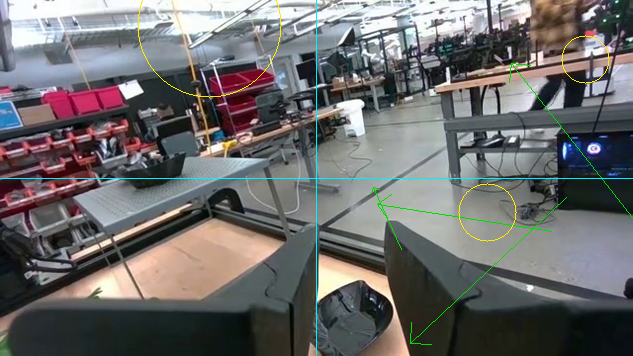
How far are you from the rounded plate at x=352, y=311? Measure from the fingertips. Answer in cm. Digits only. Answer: 24.3
